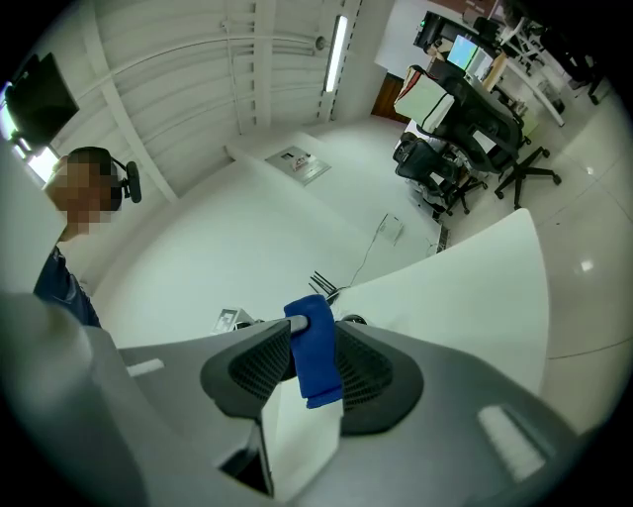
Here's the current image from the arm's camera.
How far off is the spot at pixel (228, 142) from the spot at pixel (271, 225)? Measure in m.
1.37
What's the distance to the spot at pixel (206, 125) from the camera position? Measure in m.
1.19
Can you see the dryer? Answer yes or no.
No
